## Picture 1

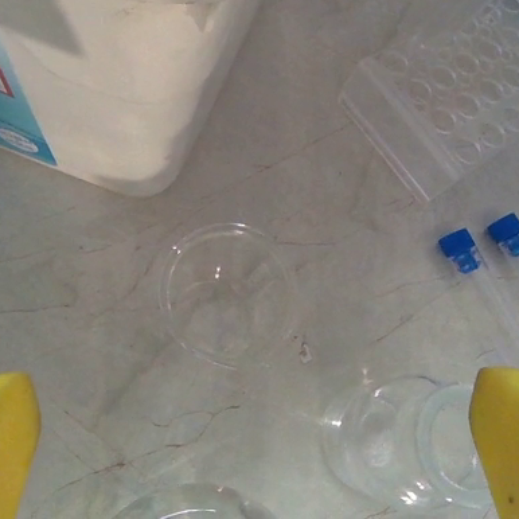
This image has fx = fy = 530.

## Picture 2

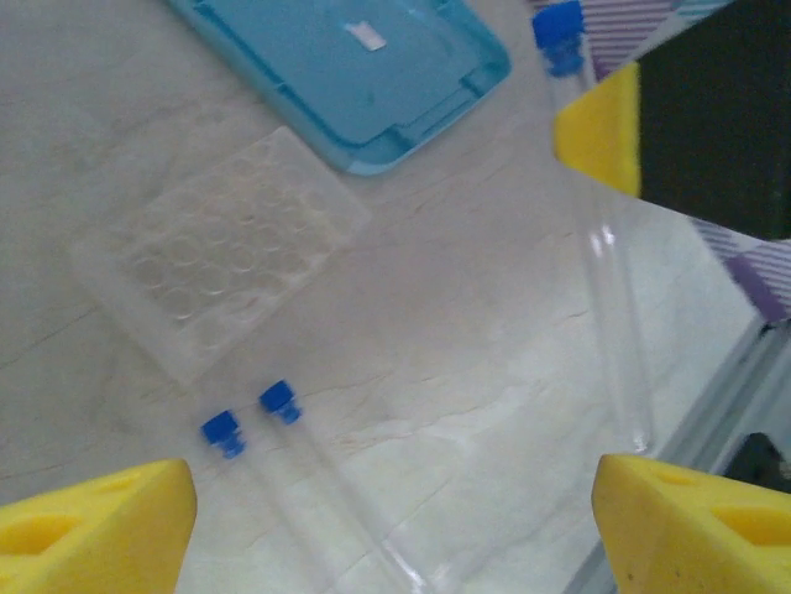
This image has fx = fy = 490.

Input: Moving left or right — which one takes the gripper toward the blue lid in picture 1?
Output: right
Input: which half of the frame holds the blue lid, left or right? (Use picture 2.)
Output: left
